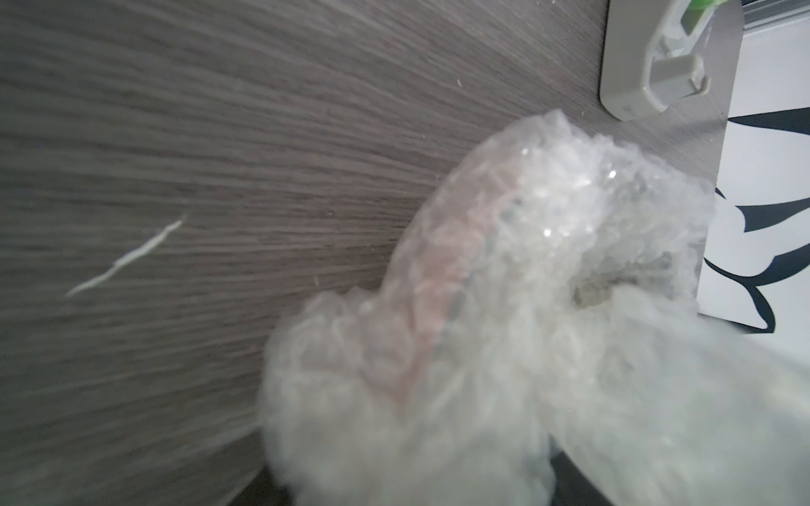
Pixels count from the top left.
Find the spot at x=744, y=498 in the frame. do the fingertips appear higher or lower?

higher

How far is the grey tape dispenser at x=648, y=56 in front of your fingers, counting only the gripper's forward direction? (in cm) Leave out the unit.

12.3

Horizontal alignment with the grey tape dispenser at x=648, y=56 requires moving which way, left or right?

right

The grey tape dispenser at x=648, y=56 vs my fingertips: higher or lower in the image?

higher

